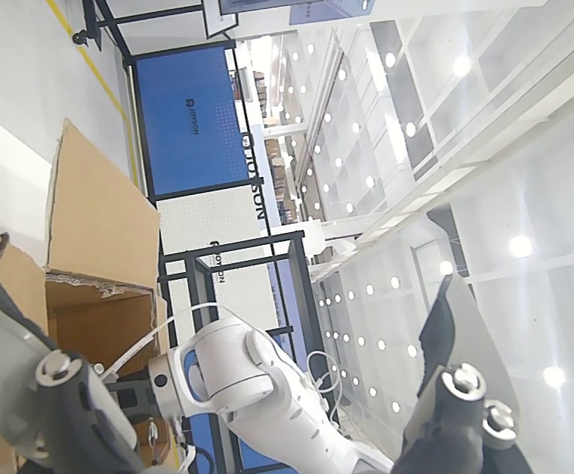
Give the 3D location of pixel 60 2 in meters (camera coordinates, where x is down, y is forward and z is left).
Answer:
(-1.535, 2.294, 1.473)

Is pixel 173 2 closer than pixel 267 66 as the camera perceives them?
Yes

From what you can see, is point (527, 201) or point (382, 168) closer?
point (527, 201)

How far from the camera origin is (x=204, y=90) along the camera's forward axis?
369.5cm

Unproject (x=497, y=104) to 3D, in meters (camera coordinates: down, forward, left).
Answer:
(-1.587, 4.490, -2.527)

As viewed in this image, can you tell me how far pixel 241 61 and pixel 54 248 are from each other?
163.09 inches

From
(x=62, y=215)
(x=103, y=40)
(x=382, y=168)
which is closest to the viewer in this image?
(x=62, y=215)

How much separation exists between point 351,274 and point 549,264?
104.60 inches

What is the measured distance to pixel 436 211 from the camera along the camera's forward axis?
17.860ft

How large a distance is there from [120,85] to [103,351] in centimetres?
349.0

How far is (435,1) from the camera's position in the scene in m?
3.94

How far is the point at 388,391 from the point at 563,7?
5.52 metres

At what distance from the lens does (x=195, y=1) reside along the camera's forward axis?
324.2 cm

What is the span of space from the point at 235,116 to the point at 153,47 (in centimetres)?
109.8

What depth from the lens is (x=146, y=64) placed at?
3.72 metres

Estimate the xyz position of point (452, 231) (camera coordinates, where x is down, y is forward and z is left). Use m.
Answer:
(-0.073, 5.316, -2.378)

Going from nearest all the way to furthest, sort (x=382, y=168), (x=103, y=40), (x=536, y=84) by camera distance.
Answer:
(x=103, y=40)
(x=536, y=84)
(x=382, y=168)

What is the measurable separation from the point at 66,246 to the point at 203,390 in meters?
0.22

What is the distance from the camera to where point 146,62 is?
12.229 feet

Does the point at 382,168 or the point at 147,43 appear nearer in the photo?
the point at 147,43

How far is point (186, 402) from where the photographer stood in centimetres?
37.5

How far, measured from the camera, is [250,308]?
3.34m

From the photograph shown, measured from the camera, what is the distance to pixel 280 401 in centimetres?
41.1
